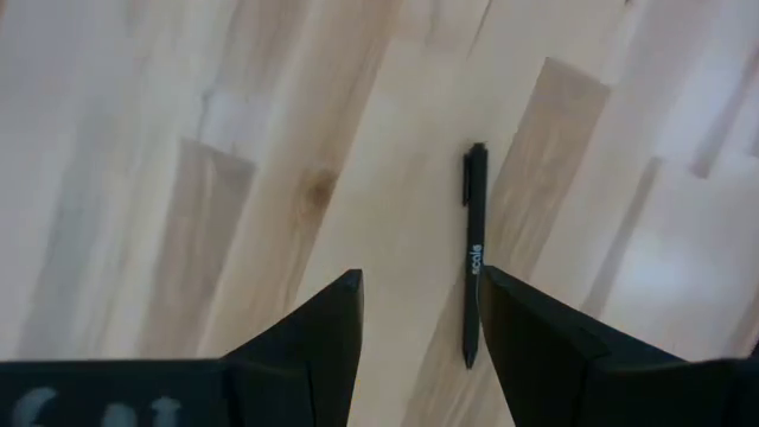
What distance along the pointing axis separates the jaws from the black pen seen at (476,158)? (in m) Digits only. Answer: 0.123
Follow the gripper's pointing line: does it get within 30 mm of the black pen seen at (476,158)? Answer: No.
